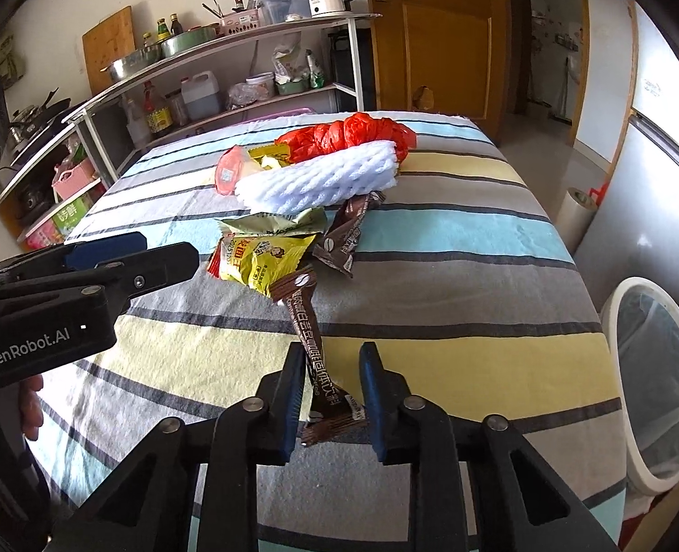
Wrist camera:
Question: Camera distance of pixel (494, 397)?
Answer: 0.104 m.

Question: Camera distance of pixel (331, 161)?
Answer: 0.166 m.

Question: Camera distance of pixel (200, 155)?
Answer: 0.327 m.

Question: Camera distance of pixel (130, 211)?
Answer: 0.259 m.

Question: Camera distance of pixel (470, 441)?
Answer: 0.064 m.

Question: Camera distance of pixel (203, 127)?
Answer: 1.019 m.

